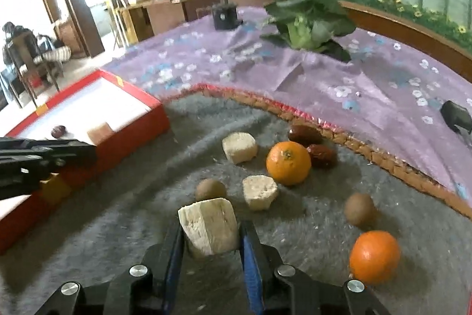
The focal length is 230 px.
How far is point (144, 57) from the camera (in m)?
0.429
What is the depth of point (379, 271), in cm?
9.4
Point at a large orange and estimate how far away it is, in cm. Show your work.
Pixel: (289, 161)
Edges: (267, 154), (309, 171)
Size in pixels = sqrt((309 - 267)^2 + (171 - 154)^2) = 45 px
Physical size ≈ 3.3 cm
Distance = focal length * physical size / size in pixels = 230 * 3.3 / 45 = 16.9 cm
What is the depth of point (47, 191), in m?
0.178
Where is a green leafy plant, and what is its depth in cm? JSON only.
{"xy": [308, 17], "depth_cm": 28.1}
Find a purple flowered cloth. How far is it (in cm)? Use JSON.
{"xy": [389, 74], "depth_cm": 27.0}
